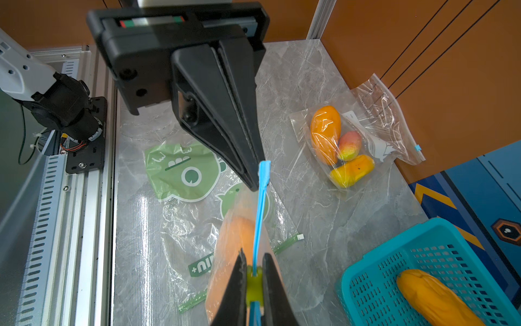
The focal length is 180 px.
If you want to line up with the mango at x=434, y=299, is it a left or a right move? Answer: Right
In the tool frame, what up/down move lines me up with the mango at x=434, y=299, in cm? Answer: Down: 26.3 centimetres
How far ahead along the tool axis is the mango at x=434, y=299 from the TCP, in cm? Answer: About 12.6 centimetres
